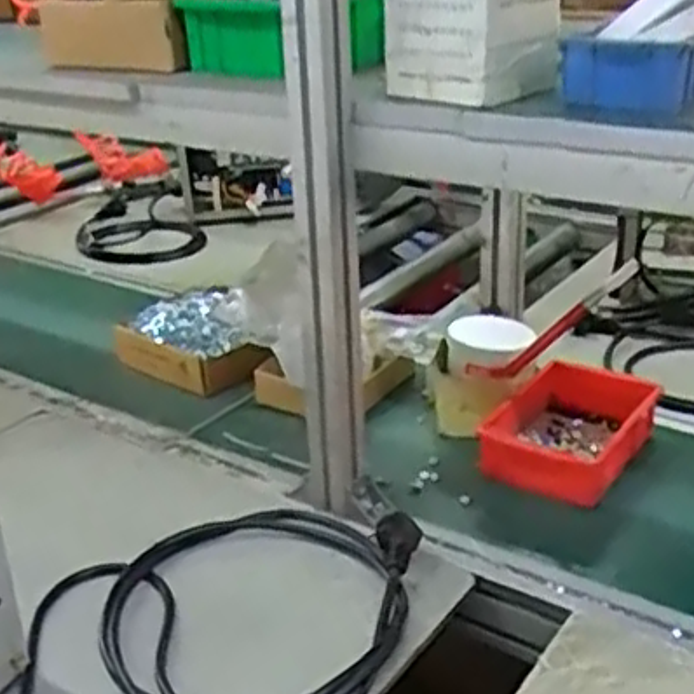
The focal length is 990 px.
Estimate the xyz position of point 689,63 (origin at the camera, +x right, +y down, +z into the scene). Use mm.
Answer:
(245, -202, 705)

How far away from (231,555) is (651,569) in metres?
0.39

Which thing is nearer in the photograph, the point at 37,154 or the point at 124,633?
the point at 124,633

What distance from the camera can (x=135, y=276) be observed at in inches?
70.66

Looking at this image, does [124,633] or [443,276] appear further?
[443,276]

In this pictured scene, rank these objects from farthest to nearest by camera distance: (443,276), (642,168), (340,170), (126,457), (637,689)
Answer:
(443,276) > (126,457) > (340,170) > (637,689) > (642,168)

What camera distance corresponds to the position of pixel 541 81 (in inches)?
32.62

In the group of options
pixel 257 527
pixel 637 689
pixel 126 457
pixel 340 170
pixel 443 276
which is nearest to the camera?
pixel 637 689

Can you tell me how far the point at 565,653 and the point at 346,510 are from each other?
270 mm

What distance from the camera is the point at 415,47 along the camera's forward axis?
0.79 metres

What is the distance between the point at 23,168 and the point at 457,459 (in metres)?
1.32

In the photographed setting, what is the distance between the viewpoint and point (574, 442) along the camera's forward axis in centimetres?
106.3

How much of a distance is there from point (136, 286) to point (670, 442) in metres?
1.07

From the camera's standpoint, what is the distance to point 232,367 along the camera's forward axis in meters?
1.22

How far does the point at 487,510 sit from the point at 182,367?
42.0 centimetres

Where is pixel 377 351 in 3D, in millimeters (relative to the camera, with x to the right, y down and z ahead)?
(37, 5, 1182)

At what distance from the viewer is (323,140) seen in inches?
31.26

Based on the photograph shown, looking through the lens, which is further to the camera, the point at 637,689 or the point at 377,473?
the point at 377,473

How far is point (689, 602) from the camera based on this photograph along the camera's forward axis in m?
0.85

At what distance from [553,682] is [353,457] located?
0.29 meters

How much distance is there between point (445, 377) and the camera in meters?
1.10

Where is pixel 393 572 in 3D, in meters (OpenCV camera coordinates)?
(0.040, 0.196, 0.853)

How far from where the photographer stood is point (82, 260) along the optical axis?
1.73 meters
